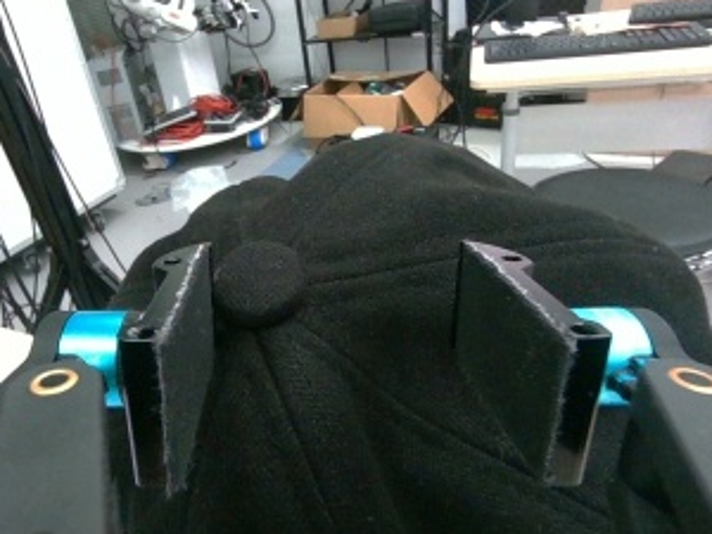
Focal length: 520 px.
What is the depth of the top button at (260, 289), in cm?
10.4
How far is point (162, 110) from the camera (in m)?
2.892
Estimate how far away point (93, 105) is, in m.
2.181
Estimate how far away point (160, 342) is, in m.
0.070
